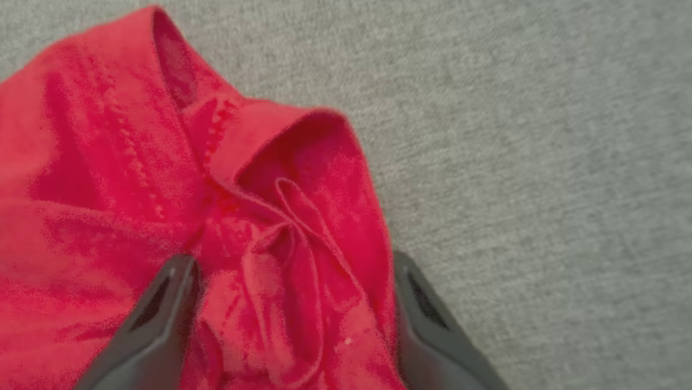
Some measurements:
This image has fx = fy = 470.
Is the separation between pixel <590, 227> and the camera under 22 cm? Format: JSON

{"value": true}

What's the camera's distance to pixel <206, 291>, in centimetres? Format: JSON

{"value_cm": 9.2}

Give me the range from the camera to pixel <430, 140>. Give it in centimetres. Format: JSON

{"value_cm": 10.7}

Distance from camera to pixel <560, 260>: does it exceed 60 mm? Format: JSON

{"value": true}

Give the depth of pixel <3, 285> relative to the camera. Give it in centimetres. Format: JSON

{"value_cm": 8.6}

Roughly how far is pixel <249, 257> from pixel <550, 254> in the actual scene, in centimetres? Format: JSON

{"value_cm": 5.7}

